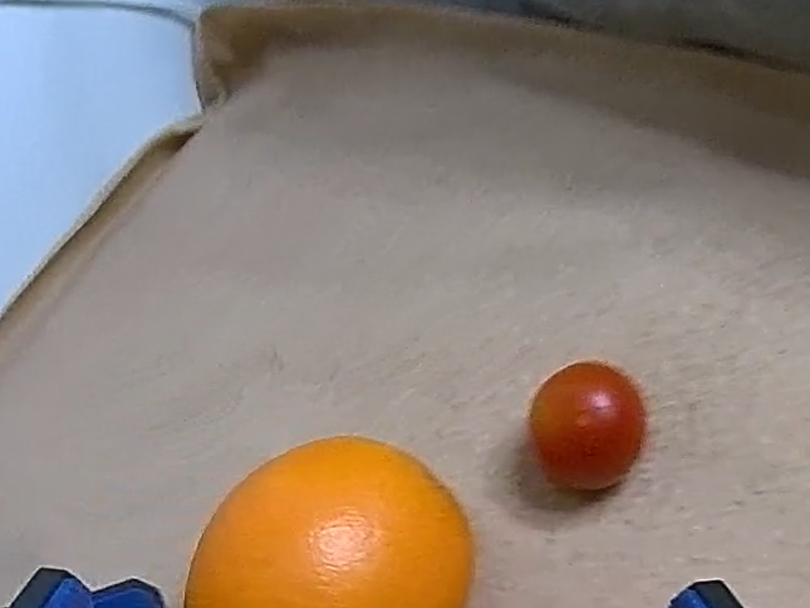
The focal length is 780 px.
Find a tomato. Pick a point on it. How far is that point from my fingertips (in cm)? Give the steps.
Where the fingertips would meet: pixel (378, 586), depth: about 12.9 cm
Tomato: pixel (587, 421), depth: about 17.4 cm
Forward = object depth - fingertip depth = 17.4 - 12.9 = 4.5 cm
Right of the fingertips: about 4.8 cm
Down from the fingertips: about -2.5 cm
Total distance = sqrt(forward^2 + right^2 + down^2) = sqrt(4.5^2 + 4.8^2 + (-2.5)^2) = 7.0 cm
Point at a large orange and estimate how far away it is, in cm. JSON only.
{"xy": [328, 586], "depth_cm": 15.4}
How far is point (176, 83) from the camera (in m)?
0.352
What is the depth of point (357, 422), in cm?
23.2
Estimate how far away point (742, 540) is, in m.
0.165
